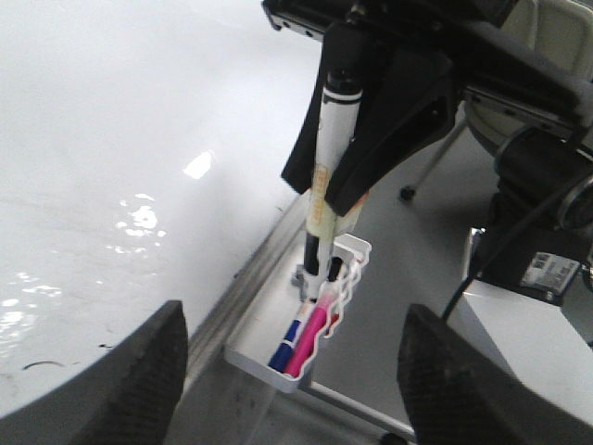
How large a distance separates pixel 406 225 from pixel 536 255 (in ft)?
4.286

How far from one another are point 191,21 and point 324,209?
0.239 metres

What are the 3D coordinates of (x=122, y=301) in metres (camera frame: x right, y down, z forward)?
(-0.099, 0.055, 0.260)

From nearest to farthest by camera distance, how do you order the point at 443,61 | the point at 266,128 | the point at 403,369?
the point at 403,369 → the point at 443,61 → the point at 266,128

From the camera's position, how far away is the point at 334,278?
55.3 centimetres

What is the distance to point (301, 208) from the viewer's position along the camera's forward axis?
40.6 centimetres

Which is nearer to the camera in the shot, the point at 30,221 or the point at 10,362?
the point at 10,362

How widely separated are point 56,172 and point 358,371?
1.159 meters

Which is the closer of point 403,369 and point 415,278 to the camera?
point 403,369

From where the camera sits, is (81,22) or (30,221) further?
(81,22)

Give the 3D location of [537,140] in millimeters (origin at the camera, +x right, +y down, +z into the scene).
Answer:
(226, -60, 433)

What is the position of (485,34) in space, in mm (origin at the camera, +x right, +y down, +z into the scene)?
(74, -66, 181)

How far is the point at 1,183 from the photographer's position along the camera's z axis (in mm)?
229

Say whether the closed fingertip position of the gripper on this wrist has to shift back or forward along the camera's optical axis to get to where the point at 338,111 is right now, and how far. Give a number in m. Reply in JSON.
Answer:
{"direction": "forward", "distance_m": 0.070}

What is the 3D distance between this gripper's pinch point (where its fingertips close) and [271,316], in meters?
0.409

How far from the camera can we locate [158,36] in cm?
33.7

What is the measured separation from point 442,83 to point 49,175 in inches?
8.06

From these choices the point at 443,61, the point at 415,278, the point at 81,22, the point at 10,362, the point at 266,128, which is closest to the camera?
the point at 443,61

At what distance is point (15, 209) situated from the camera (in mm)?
231

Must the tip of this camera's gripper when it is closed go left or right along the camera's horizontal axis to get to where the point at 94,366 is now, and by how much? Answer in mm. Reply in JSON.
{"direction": "left", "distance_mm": 35}

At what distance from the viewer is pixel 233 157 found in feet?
1.190

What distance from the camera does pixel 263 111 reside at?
16.06 inches

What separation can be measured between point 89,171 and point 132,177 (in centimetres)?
2.7

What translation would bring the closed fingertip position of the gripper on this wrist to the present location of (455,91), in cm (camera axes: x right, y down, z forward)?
(6.5, -7.9, 7.1)

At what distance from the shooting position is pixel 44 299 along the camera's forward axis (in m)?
0.230

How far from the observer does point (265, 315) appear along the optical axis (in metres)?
0.513

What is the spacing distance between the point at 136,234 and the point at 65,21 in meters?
0.136
